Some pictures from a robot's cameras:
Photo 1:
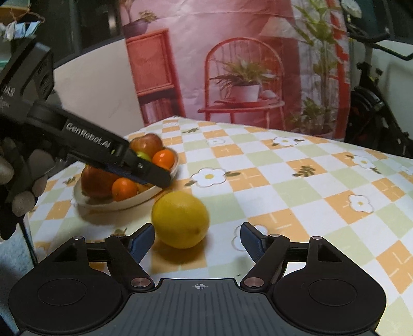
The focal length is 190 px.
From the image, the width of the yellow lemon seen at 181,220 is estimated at 2.2 inches.
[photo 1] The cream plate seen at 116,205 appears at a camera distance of 9.4 inches.
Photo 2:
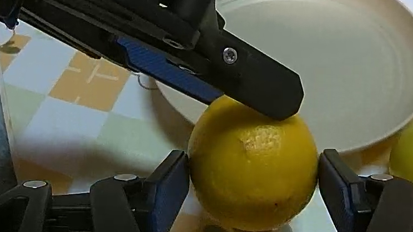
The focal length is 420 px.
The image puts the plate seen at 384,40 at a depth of 12.1 inches.
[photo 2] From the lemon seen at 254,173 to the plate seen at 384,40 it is 8.4 inches.
